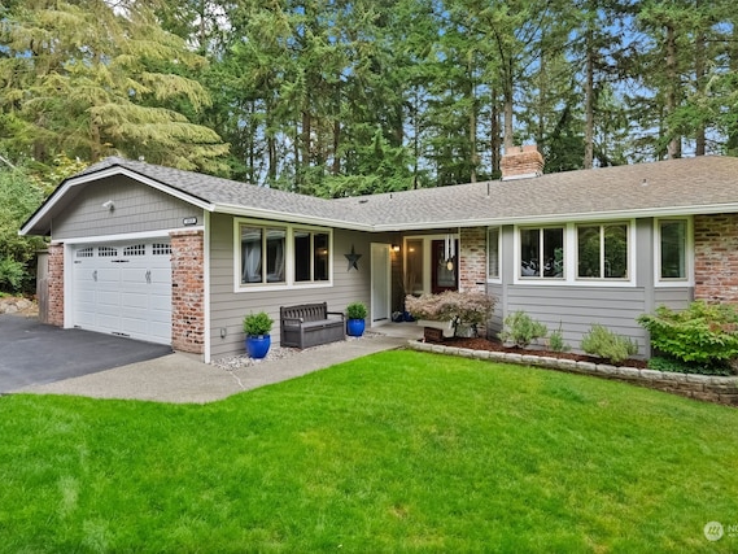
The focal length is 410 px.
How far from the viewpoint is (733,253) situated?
659cm

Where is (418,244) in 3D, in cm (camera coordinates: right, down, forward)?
(146, -95, 1187)

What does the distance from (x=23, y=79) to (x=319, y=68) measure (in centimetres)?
1102

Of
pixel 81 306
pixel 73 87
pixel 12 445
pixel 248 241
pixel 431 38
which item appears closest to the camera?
pixel 12 445

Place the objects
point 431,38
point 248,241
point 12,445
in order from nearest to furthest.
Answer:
point 12,445 < point 248,241 < point 431,38

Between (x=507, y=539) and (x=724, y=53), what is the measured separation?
58.3ft

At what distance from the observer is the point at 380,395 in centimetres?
535

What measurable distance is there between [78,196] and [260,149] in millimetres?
14051

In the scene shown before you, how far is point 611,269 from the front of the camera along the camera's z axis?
7.35 m

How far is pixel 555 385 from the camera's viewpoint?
579cm

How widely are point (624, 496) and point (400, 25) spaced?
21516mm

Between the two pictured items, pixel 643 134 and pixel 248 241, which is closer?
pixel 248 241

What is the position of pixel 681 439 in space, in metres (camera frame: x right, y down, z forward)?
(3.35, 1.73, 4.21)

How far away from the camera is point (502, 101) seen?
17786 millimetres

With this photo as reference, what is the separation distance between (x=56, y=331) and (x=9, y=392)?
519 cm

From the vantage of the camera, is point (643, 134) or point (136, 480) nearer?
point (136, 480)

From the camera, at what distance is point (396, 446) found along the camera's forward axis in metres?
3.91

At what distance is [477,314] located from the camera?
810cm

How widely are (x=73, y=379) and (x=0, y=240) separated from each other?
382 inches

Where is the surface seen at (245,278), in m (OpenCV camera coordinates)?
(-2.35, 0.02, 7.89)

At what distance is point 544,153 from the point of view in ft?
59.4

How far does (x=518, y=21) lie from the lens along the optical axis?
47.0ft

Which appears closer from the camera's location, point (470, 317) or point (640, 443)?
point (640, 443)
